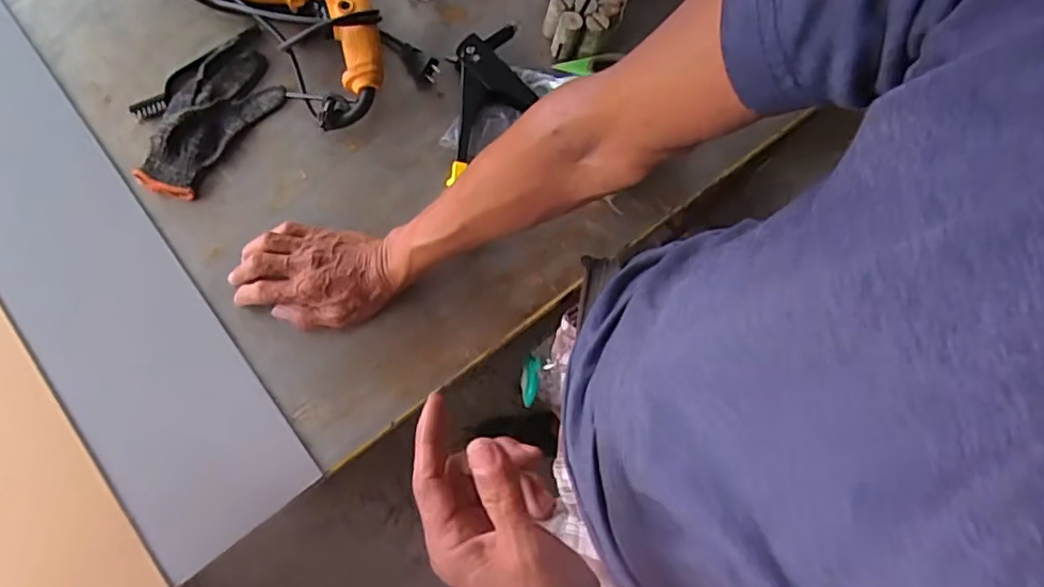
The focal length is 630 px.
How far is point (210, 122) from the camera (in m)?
0.65
